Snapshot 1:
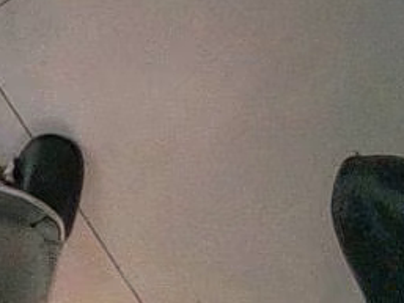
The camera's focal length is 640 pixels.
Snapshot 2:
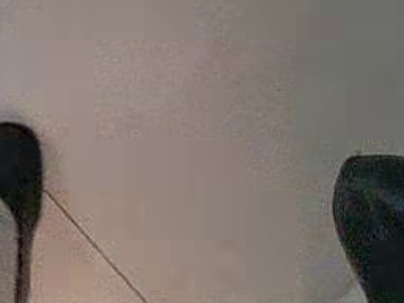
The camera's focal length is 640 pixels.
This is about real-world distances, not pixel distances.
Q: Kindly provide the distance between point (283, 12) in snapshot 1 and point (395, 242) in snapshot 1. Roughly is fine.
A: 55 cm
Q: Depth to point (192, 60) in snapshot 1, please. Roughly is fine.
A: 61 cm
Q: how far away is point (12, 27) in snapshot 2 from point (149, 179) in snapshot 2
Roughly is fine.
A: 20 cm
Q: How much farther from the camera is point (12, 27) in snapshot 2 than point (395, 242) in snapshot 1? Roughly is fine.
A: 49 cm
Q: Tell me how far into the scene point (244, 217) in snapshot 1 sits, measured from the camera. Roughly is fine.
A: 64 cm
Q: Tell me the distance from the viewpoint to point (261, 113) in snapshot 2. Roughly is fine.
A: 63 cm
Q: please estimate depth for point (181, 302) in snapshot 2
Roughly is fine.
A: 64 cm
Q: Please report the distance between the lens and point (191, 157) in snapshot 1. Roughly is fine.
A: 62 cm
